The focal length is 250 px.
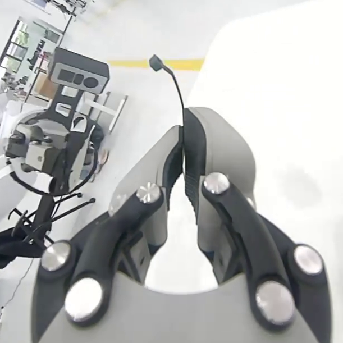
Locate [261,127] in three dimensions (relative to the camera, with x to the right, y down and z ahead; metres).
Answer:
(0.145, -0.074, 0.392)

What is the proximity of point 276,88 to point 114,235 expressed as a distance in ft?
1.291

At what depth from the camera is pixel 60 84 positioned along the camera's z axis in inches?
12.53

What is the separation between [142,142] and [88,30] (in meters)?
4.793

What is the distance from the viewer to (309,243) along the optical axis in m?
0.304

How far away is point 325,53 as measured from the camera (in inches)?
12.82

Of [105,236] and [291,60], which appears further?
[291,60]

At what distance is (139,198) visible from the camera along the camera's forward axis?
8.6 centimetres

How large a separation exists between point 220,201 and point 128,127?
2443 millimetres

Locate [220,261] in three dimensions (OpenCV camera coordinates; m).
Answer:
(0.017, 0.029, 0.091)

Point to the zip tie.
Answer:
(178, 92)

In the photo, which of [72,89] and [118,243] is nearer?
[118,243]

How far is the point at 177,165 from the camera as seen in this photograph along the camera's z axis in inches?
4.41

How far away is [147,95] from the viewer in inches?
91.49

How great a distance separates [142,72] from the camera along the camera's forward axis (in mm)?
2551

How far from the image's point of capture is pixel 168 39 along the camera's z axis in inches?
90.52

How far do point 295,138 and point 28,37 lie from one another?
6.920 m

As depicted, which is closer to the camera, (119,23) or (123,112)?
(123,112)
